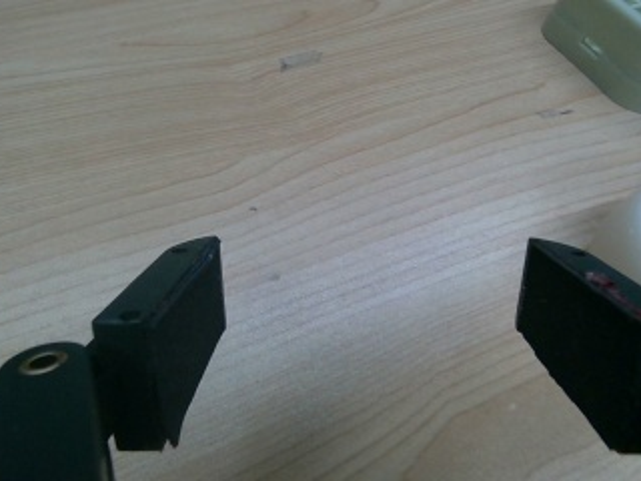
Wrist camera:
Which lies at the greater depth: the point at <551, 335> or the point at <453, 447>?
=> The point at <453, 447>
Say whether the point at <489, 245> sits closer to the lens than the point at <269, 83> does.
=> Yes
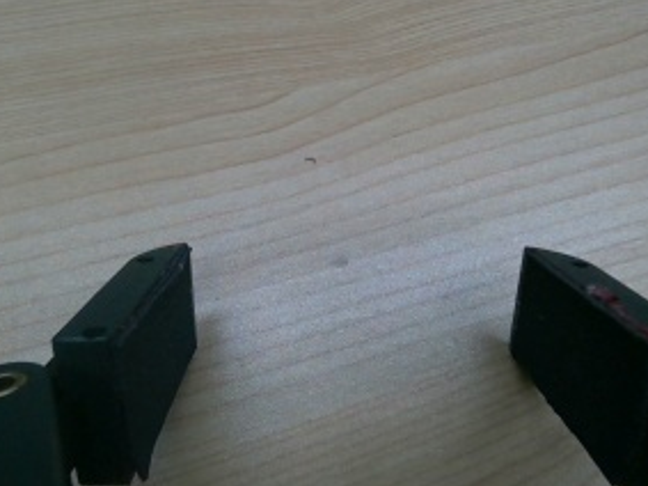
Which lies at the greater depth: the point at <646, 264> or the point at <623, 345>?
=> The point at <646, 264>
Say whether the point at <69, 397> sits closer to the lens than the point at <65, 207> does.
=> Yes
